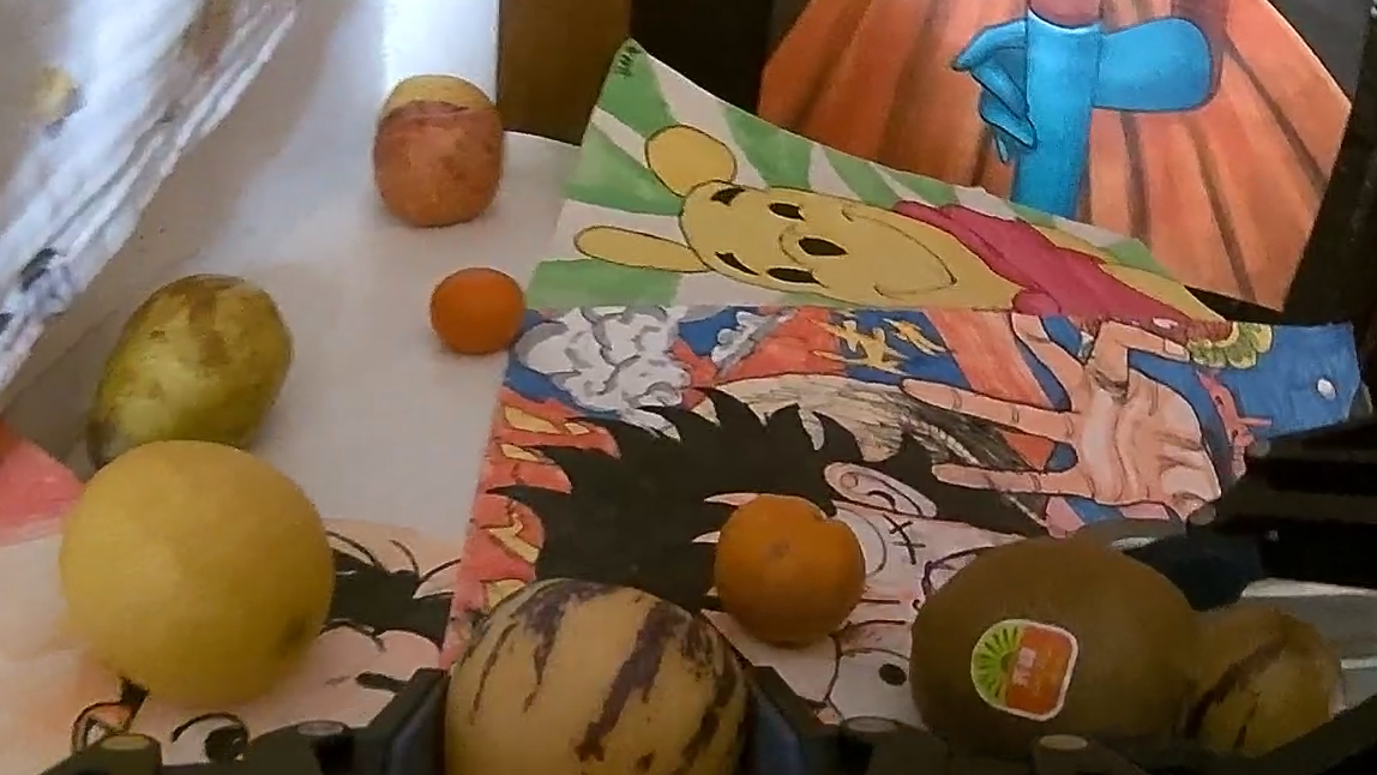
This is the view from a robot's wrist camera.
**Question:** I'd like the distance from the camera to the striped yellow melon at (595,739).
**Answer:** 0.121 meters.

**Question:** What width must the gripper clear to close on the orange at (787,568)?
**Answer:** 0.037 meters.

**Question:** Find the reddish apple and give the pixel.
**Answer:** (437,160)

**Question:** Give a pixel on a round yellow fruit, and its distance along the optical axis in metres.
**Answer:** (197,571), 0.157 meters

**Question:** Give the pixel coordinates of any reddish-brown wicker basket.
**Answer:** No reddish-brown wicker basket in view, so I can't say.

